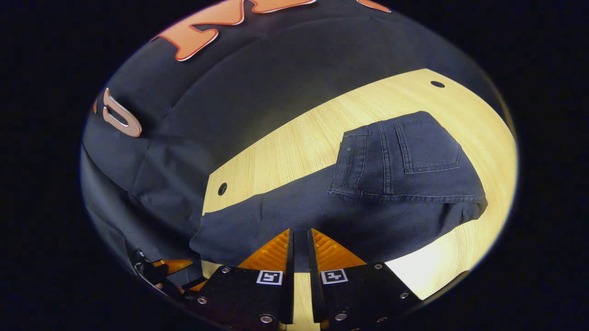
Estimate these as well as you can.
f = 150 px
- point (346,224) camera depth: 13.9 cm.
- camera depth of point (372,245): 10.9 cm.
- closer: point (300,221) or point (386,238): Point (386,238).
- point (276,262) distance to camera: 8.1 cm.
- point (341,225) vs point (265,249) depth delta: 4.5 cm.
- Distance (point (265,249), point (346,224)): 8.8 cm.
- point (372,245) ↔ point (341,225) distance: 4.3 cm.
